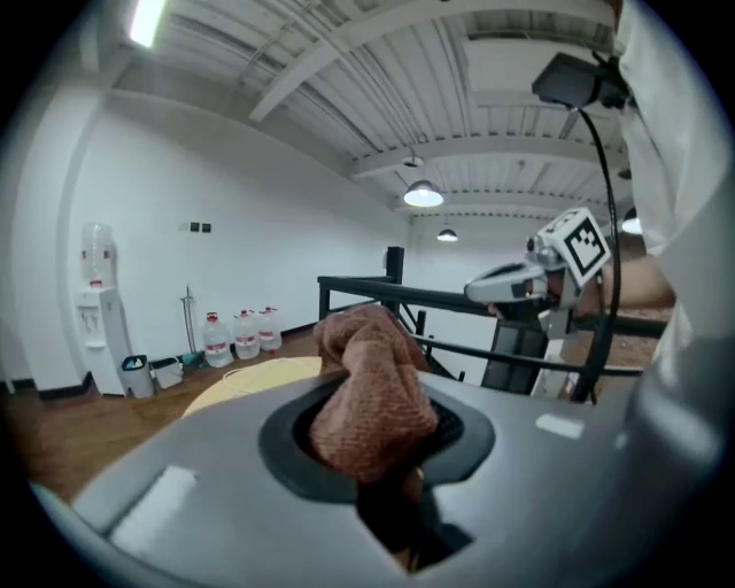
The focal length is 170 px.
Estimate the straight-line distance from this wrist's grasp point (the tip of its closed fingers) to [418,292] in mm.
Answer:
608

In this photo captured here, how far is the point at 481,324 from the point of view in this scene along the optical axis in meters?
3.800

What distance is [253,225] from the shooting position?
1575 mm

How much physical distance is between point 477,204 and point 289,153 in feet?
11.956

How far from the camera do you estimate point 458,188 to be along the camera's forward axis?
3.171 meters

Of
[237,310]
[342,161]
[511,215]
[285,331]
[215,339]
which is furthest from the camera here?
[511,215]

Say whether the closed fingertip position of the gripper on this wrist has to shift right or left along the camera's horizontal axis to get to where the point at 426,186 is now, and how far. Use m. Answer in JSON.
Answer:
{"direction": "right", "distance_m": 0.627}

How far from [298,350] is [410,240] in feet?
14.775

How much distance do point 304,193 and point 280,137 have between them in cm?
76.0

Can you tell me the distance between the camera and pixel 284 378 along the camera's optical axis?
432 mm

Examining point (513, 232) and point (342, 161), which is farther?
point (513, 232)

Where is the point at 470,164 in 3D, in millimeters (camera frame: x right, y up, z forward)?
(1638, 2010, 2221)

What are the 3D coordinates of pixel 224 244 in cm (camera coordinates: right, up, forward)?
(-139.2, 43.2, 136.4)

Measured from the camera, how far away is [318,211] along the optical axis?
225.6 centimetres

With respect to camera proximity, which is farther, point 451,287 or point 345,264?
point 451,287

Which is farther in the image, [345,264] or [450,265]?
[450,265]

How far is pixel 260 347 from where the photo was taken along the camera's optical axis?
172.1 cm

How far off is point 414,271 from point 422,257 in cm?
49.5

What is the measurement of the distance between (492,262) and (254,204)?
17.818 ft

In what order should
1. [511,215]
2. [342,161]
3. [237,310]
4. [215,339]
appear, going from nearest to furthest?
[215,339] < [237,310] < [342,161] < [511,215]

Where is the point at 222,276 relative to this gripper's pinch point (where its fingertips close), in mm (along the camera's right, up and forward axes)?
(-1431, 175, 1279)

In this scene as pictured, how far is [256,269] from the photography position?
1689mm

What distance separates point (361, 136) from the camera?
187.7 cm

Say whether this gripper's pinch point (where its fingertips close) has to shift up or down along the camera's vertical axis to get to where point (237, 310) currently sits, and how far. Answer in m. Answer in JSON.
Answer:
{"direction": "down", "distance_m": 0.175}

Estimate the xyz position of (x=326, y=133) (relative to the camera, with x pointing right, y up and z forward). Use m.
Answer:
(-0.568, 2.087, 1.839)

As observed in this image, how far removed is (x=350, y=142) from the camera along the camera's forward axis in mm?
2060

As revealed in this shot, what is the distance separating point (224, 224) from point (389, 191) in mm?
3455
